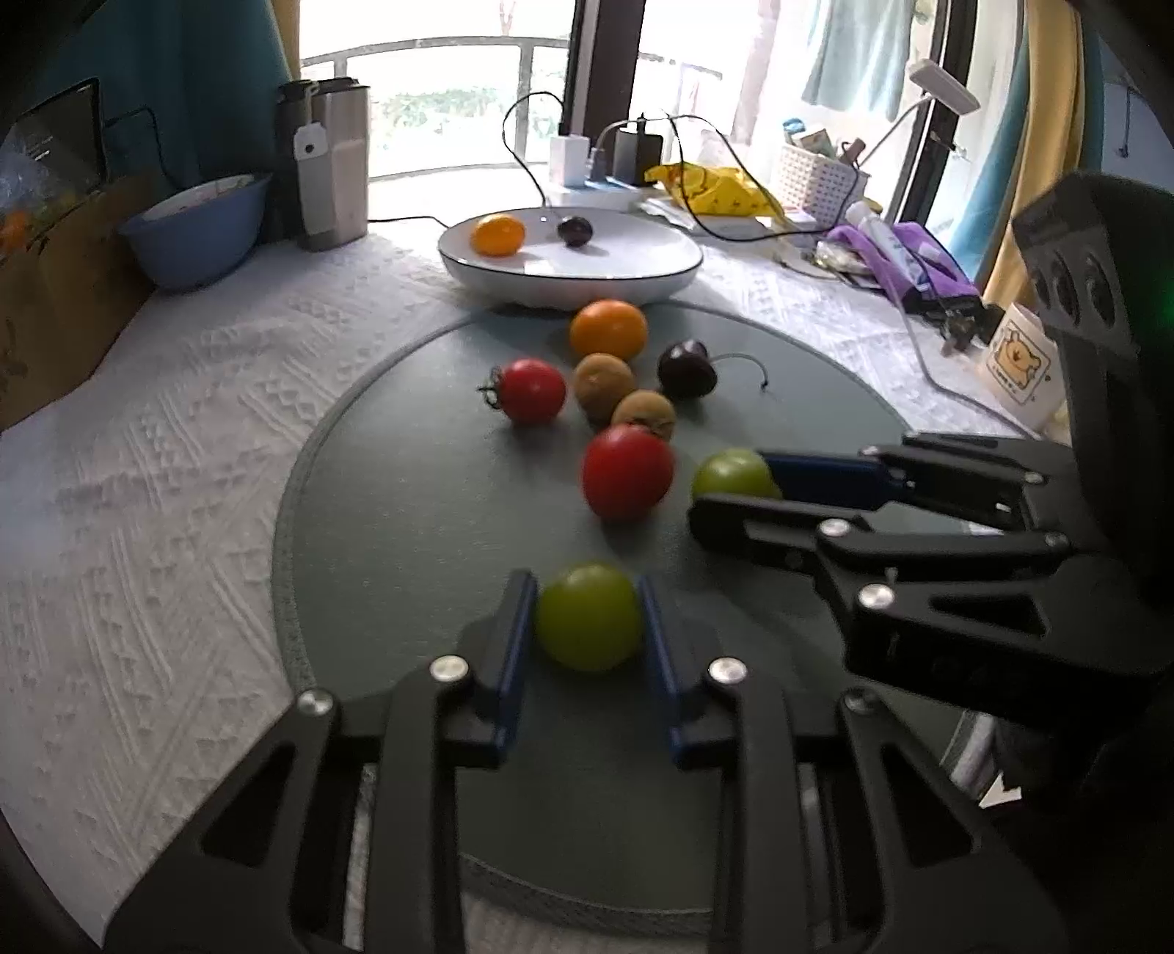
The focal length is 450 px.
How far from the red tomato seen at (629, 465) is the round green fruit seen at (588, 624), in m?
0.053 metres
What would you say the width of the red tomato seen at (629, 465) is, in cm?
3.0 centimetres
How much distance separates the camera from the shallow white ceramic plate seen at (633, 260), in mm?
310 millimetres
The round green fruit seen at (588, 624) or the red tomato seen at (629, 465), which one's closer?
The round green fruit
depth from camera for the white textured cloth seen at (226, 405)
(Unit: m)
0.176 metres
